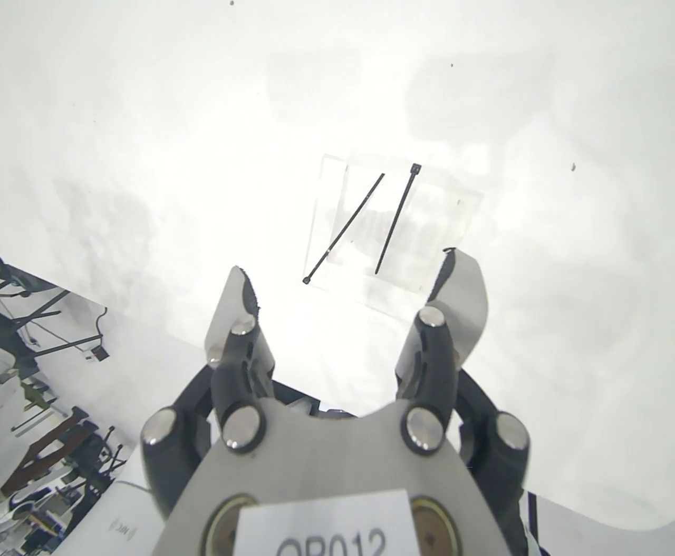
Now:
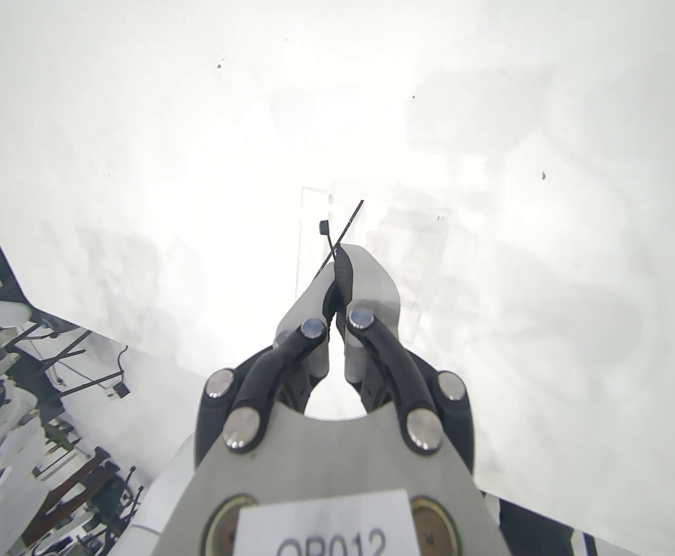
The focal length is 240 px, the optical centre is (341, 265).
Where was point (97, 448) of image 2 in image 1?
[74, 408]
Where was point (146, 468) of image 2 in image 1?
[126, 429]
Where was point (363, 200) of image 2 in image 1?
[383, 173]
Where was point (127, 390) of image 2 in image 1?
[107, 354]
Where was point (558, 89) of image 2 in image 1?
[606, 75]
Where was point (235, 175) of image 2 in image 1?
[242, 135]
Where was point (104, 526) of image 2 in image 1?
[83, 479]
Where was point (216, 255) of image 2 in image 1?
[215, 222]
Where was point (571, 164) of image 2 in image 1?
[603, 157]
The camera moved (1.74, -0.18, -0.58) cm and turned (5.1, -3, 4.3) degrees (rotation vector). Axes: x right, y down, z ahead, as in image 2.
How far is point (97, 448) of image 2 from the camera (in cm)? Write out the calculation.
In image 1: (74, 408)
Lens distortion: too large to triangulate
Depth by eye ≈ 305.8 cm
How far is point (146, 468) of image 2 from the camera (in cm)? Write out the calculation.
In image 1: (126, 429)
Lens distortion: too large to triangulate
Depth by eye ≈ 272.1 cm
